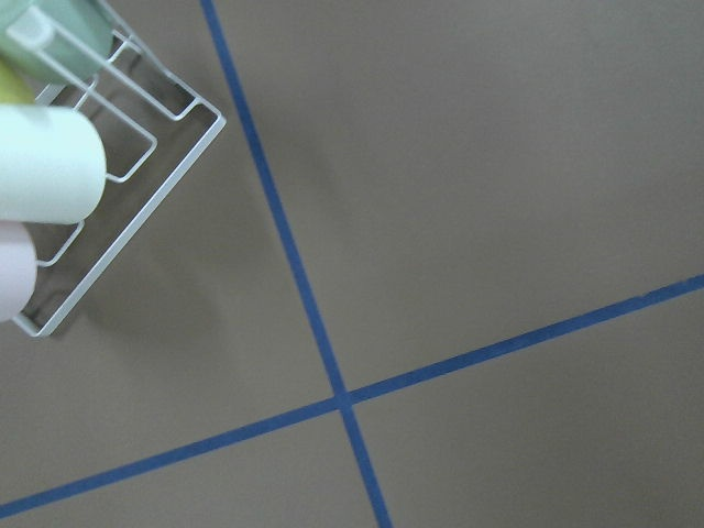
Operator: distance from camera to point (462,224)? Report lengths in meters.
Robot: 0.385 meters
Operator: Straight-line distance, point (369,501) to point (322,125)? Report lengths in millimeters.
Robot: 283 millimeters
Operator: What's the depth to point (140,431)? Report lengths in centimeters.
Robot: 38.7 centimeters
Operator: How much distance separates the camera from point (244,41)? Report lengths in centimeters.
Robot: 41.1 centimeters
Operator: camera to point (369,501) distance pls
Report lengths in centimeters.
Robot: 37.0 centimeters
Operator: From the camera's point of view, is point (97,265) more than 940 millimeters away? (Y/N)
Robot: N
